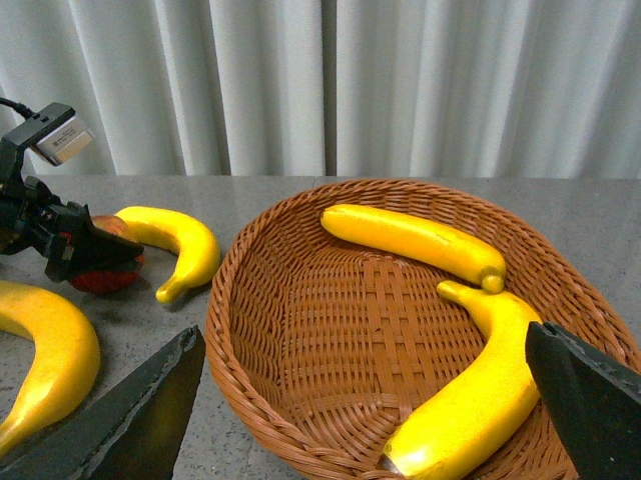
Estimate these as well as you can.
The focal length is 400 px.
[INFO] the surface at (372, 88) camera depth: 24.1 inches
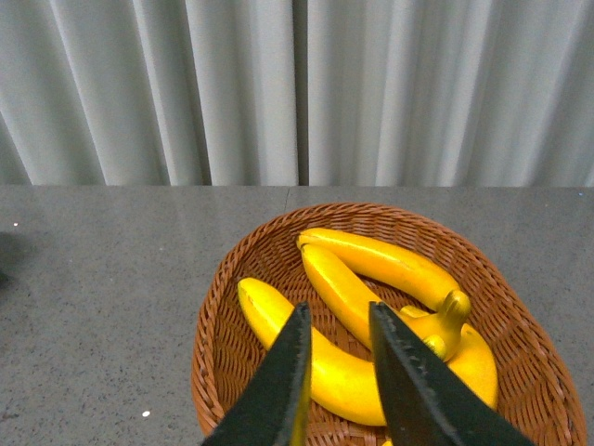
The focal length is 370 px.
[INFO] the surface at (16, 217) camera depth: 22.4 inches
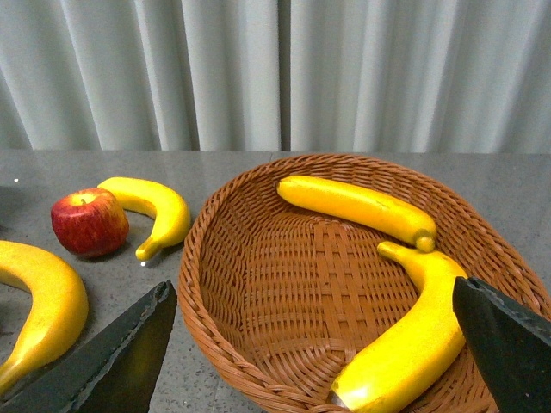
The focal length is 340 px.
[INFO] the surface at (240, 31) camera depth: 22.7 inches
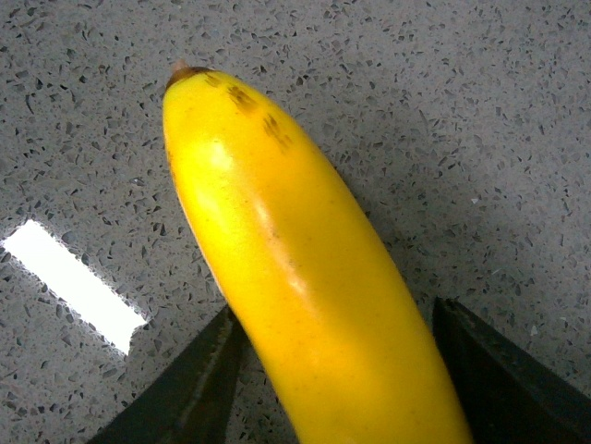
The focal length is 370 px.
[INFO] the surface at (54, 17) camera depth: 4.6 inches
